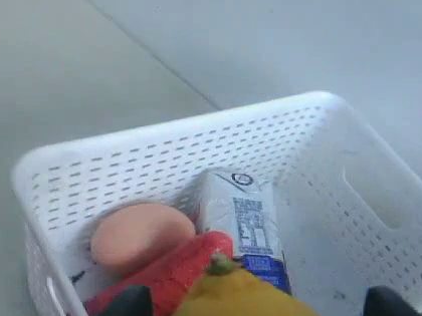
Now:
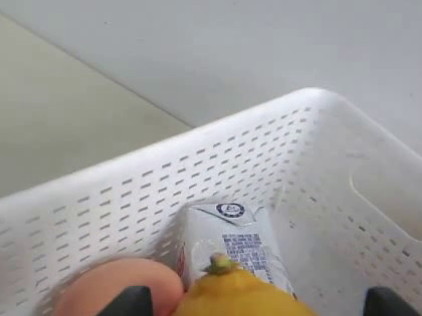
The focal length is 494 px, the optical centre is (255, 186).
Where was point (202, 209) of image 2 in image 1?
[219, 174]
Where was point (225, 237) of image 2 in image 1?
[235, 199]
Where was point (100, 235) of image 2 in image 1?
[139, 181]
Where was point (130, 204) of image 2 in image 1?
[165, 160]
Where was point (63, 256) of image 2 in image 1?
[109, 192]
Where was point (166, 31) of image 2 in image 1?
[207, 21]
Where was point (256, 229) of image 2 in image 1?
[260, 197]
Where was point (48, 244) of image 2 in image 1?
[101, 180]
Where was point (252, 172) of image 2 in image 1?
[263, 152]
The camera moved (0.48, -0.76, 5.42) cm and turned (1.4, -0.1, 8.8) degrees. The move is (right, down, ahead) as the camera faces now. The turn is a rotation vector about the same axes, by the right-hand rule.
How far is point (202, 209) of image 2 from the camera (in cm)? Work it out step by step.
Same point in image 1: (219, 174)
Lens distortion: small
With the camera's turn undone = (219, 174) rotated by (-1.4, 0.1, -8.8) degrees = (219, 192)
Parallax in x = 219 - 202 = 17 px
Pixels from centre = 219 - 255 = -36 px
Depth = (focal length * move right - pixels from centre * move ahead) / parallax = (494 * 0.48 - (-36) * 5.42) / 17 = (237.12 - (-195.12)) / 17 = 432.24 / 17 = 25.4 cm
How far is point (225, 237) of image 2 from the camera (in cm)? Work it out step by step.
Same point in image 1: (235, 199)
Lens distortion: small
With the camera's turn undone = (235, 199) rotated by (-1.4, 0.1, -8.8) degrees = (239, 214)
Parallax in y = 214 - 237 = -23 px
Pixels from centre = 214 - 186 = 28 px
Depth = (focal length * move down - pixels from centre * move ahead) / parallax = (494 * (-0.76) - 28 * 5.42) / (-23) = (-375.44 - 151.76) / (-23) = -527.2 / (-23) = 22.9 cm
